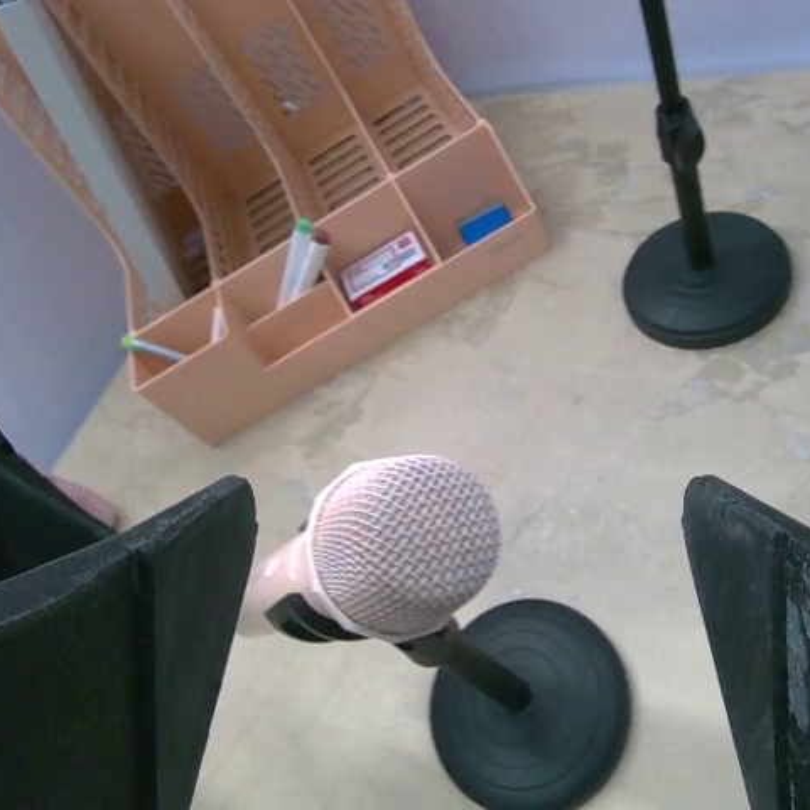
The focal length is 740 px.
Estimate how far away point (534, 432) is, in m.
0.49
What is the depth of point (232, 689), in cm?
47.6
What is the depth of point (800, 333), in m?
0.46
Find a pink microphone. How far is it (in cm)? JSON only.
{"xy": [390, 561], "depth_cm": 18.1}
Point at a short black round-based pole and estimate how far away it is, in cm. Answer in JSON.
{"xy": [529, 741], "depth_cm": 37.8}
